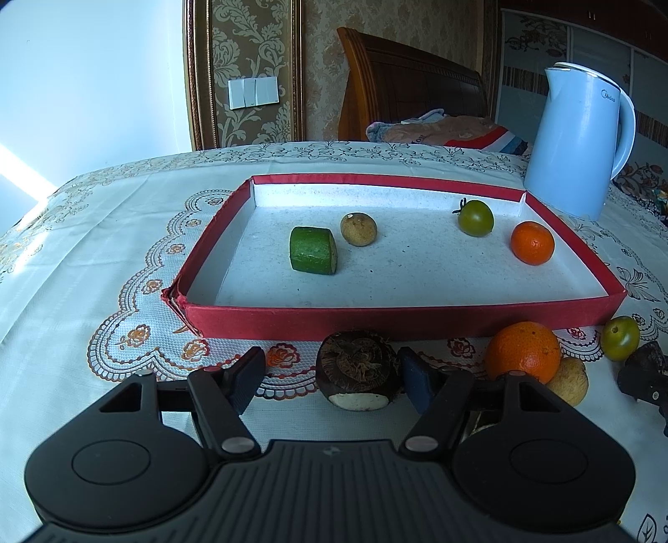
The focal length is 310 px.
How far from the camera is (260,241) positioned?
26.0cm

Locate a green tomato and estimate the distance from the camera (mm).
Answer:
(475, 217), 260 mm

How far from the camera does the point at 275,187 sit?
12.05 inches

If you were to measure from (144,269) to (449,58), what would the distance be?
89.23 inches

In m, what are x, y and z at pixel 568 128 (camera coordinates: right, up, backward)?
(0.342, 0.216, -0.313)

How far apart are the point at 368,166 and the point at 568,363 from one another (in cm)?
38.3

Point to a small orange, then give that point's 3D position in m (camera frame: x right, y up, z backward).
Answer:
[532,242], at (0.175, 0.031, -0.230)

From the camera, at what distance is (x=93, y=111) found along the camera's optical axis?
0.53 m

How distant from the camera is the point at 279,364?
0.17m

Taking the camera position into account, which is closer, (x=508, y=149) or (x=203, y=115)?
(x=203, y=115)

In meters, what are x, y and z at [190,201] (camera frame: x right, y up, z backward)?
(-0.167, 0.091, -0.338)

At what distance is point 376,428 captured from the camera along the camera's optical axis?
0.13m

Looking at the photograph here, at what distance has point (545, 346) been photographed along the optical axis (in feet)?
0.41

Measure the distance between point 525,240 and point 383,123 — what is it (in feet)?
3.40

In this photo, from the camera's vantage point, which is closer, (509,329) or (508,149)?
(509,329)

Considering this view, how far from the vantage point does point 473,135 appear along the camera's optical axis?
49.87 inches

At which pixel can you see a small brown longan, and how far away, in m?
[358,229], 0.242 m

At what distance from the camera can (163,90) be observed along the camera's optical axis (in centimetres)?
61.3

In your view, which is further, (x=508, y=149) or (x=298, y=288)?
(x=508, y=149)

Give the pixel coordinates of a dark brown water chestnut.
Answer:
(358, 368)

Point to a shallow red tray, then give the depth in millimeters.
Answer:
(401, 322), 160 millimeters

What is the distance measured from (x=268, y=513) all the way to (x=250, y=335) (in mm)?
132
